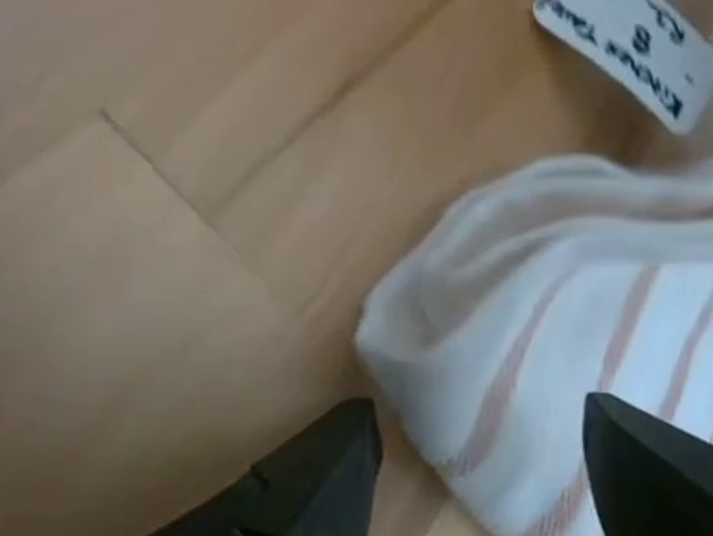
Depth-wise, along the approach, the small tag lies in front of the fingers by 8 centimetres.
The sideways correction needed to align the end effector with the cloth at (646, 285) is 5 centimetres right.
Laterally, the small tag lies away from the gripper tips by 4 centimetres right.
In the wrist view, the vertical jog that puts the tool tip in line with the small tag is 7 centimetres up.
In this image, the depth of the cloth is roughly 16 centimetres.
